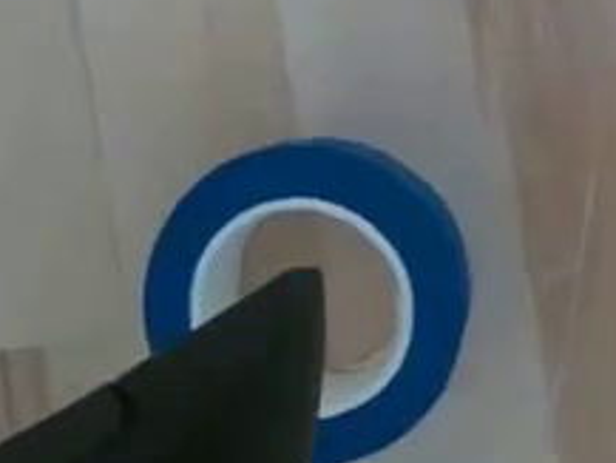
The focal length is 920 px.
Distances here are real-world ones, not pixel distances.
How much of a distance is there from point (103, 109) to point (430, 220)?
7.9 cm

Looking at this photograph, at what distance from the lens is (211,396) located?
0.250 feet

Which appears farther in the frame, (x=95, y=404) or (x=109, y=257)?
(x=109, y=257)

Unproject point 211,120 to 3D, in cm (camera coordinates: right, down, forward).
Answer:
(-2.0, -2.4, 20.0)

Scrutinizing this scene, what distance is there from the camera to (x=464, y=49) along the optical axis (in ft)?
0.610

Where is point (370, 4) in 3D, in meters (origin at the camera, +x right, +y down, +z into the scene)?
(0.013, -0.047, 0.189)

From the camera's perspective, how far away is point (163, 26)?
20.0cm

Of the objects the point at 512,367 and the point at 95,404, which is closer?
the point at 95,404

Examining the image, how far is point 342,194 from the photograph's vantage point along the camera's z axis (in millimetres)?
171

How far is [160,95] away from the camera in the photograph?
202mm

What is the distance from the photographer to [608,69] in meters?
0.180

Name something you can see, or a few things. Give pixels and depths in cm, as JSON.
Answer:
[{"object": "blue tape roll", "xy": [432, 279], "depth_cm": 17.0}]

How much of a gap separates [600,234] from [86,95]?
113 millimetres

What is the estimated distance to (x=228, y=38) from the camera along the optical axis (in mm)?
197

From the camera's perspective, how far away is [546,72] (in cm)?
18.3

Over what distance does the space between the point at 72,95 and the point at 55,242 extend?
32 millimetres

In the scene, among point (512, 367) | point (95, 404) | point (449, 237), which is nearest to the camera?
point (95, 404)

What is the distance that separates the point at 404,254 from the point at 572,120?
4.7cm
